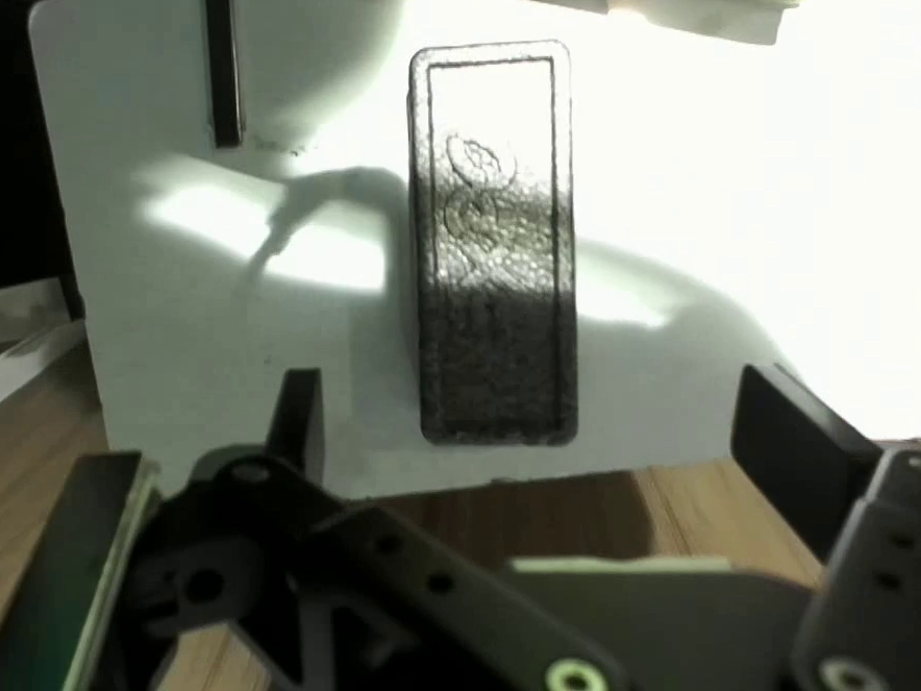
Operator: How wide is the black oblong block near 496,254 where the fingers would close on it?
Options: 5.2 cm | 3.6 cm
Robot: 5.2 cm
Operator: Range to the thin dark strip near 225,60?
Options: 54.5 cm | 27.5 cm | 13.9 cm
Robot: 27.5 cm
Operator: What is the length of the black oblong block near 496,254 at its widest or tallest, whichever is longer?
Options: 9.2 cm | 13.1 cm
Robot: 13.1 cm
